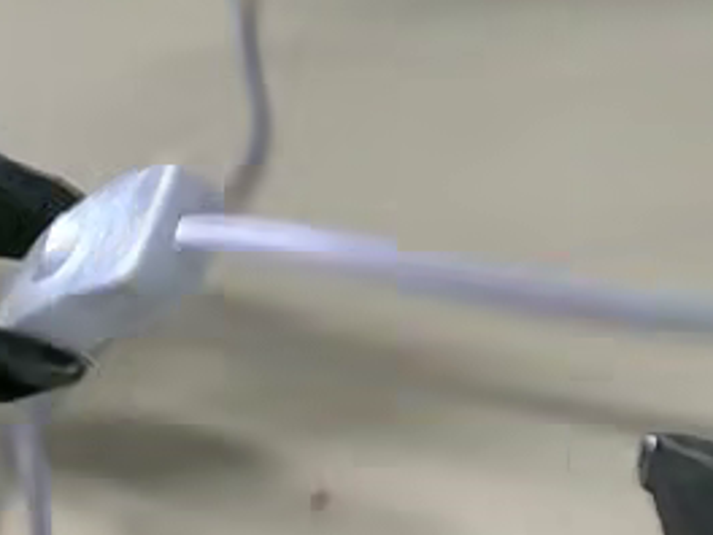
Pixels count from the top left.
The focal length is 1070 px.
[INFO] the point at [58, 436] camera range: 268 millimetres
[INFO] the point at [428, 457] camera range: 223 millimetres
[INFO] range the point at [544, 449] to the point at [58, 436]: 127 millimetres
